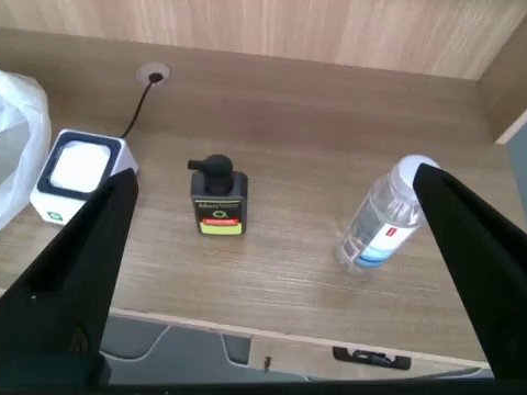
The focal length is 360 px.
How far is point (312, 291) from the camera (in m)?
0.45
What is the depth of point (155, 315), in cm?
43.1
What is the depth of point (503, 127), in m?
0.58
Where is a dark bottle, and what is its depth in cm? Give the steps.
Position in the image: (219, 184)
Edges: (191, 195), (246, 195)
Size in pixels = 246 - 191 = 55 px
Real size ≈ 6.1 cm
Distance from the camera = focal length · real size / size in pixels = 360 · 6.1 / 55 = 39.9 cm
